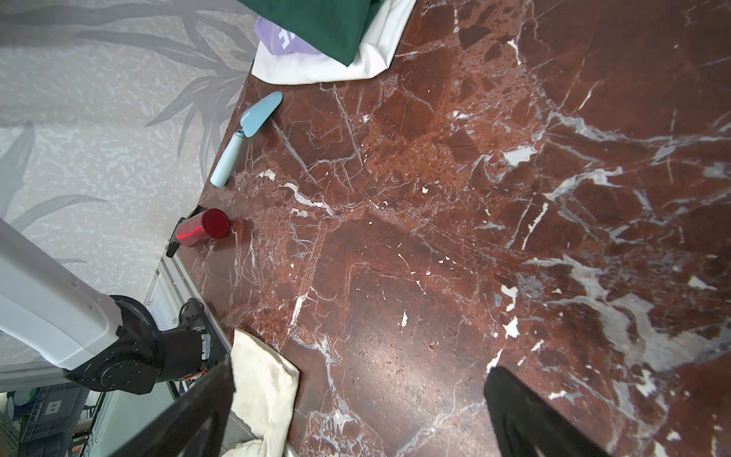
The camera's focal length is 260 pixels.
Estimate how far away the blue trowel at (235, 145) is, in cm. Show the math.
Real span ~ 18.8 cm
Edges: (211, 183), (271, 93)
Span in pixels = sqrt((271 - 211)**2 + (183 - 93)**2) = 108 px
Distance from the camera = focal length * real span / span in pixels = 260 * 18.8 / 108 = 45.3 cm
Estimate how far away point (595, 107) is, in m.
0.18
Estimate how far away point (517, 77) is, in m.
0.22
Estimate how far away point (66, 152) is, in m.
0.46
